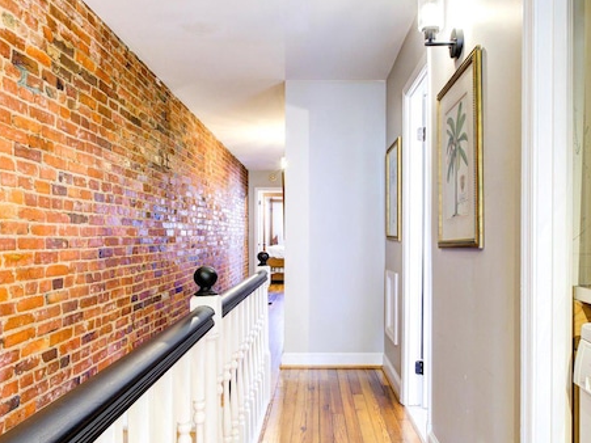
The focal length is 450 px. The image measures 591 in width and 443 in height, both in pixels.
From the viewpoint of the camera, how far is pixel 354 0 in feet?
7.98

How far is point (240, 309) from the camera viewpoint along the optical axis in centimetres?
208

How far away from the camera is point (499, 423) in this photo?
147cm

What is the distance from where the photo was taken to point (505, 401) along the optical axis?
143 cm

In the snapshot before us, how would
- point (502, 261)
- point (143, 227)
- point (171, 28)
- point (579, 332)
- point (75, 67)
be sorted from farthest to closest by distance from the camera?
point (143, 227)
point (171, 28)
point (75, 67)
point (502, 261)
point (579, 332)

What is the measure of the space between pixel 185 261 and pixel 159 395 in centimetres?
349

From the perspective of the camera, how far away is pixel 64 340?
2154 mm

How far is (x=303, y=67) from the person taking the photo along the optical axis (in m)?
3.44

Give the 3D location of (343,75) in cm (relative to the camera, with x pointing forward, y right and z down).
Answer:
(363, 38, -117)

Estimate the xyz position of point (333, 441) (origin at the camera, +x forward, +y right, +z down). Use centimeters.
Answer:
(249, 20, 119)

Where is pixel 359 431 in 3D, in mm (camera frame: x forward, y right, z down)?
(2613, 361, 1192)

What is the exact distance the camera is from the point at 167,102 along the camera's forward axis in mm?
3867

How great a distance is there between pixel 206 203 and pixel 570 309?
4.66m

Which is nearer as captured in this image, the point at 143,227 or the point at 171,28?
the point at 171,28

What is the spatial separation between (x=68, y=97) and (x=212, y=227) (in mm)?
3685

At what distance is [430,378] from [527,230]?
1354 mm

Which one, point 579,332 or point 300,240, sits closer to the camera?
point 579,332

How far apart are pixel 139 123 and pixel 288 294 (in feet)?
5.85

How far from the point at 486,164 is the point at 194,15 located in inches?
72.6

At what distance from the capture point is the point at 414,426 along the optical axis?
106 inches

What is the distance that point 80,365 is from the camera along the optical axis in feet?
7.57

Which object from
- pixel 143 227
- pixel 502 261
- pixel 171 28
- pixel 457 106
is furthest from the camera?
pixel 143 227

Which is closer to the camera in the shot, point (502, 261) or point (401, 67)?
point (502, 261)
